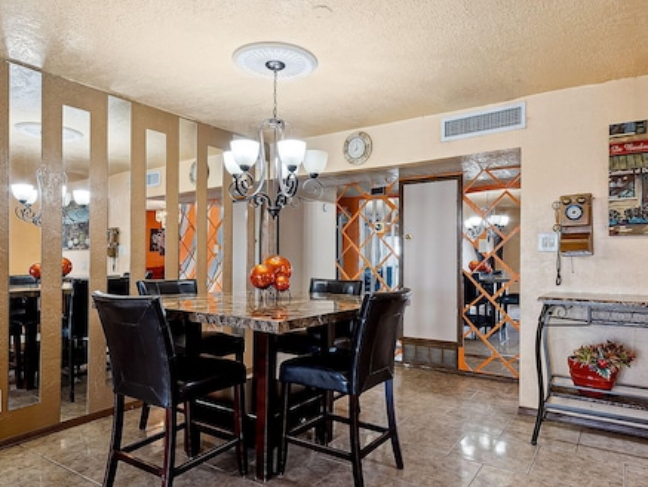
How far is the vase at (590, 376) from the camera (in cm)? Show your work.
Edges: (567, 363), (617, 376)
True size: about 30.8 cm
Apparent size = sqrt((617 - 567)^2 + (376 - 363)^2) = 52 px
Focal length: about 450 px
Distance from the camera = focal length * true size / apparent size = 450 * 30.8 / 52 = 266.5 cm
